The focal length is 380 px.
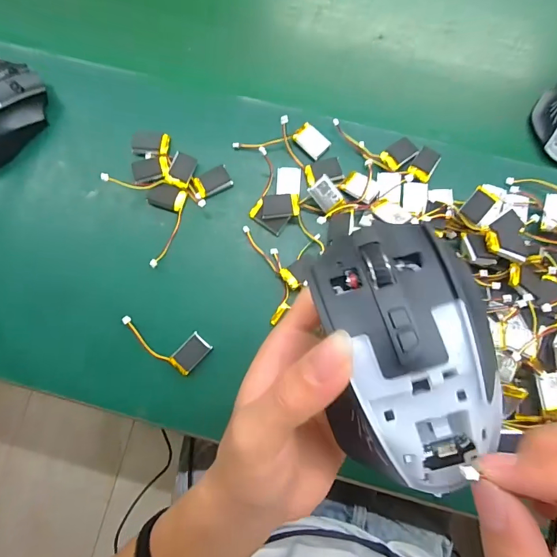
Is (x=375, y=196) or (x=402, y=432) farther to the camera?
(x=375, y=196)

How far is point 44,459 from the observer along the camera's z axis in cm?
104.5

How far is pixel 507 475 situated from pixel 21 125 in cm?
43.6

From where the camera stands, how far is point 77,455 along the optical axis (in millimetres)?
1053

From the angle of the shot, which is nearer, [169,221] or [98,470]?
[169,221]

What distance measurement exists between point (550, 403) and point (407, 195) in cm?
19.6

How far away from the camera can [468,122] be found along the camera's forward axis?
15.17 inches

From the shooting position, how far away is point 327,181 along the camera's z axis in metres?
0.32

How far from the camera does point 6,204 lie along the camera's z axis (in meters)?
0.34

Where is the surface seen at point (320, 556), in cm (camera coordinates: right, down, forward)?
(3.6, 23.7, 32.6)

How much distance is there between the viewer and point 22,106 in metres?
0.35

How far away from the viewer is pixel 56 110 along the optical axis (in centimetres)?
36.4

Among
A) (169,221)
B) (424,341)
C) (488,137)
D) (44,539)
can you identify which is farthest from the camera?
(44,539)

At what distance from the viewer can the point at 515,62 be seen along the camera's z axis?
14.17 inches

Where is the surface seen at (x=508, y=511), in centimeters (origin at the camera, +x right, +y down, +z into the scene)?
(8.5, 8.6, 14.0)

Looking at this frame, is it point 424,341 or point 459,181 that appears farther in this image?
point 459,181

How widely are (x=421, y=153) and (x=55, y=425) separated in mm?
1148

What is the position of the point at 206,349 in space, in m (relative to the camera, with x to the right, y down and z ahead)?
(-0.060, 0.059, 0.315)

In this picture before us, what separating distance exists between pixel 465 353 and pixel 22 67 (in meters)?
0.43

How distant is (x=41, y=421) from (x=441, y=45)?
1.22 m

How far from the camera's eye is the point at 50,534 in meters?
1.00

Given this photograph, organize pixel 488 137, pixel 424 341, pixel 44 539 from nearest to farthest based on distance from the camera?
pixel 424 341
pixel 488 137
pixel 44 539

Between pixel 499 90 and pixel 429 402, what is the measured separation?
0.35 m
